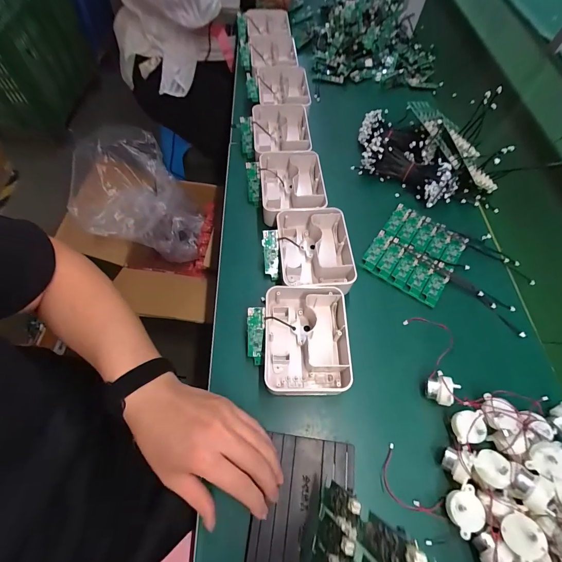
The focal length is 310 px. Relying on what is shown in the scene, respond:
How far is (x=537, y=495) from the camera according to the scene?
282 millimetres

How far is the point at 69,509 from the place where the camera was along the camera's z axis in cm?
34.5

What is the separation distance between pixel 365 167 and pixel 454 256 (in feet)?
0.692

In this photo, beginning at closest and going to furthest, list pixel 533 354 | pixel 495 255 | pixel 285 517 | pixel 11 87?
pixel 285 517, pixel 533 354, pixel 495 255, pixel 11 87

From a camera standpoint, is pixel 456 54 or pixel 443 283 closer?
pixel 443 283

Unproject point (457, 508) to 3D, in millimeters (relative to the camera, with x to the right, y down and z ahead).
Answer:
(172, 222, 299)

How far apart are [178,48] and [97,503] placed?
3.319 feet

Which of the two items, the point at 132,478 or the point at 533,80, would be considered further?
the point at 533,80

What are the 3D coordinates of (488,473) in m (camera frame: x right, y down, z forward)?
(0.203, 0.188, 0.299)

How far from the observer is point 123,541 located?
344 millimetres

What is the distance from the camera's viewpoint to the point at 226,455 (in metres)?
0.277

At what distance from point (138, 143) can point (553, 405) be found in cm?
105.4

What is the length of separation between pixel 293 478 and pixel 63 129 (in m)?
1.807

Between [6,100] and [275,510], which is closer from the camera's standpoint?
[275,510]

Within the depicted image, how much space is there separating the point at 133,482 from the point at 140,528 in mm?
48

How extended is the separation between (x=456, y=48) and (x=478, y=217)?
2.024ft

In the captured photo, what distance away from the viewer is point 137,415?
289 mm

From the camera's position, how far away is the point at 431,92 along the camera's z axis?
0.691 meters

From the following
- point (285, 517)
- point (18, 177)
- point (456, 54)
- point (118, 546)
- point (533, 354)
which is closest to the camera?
point (285, 517)

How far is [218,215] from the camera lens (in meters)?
1.059

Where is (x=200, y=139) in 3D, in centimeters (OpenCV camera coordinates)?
(-29.7, -52.6, 113.6)

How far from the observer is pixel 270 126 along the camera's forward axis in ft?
1.924

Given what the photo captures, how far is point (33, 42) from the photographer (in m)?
1.270
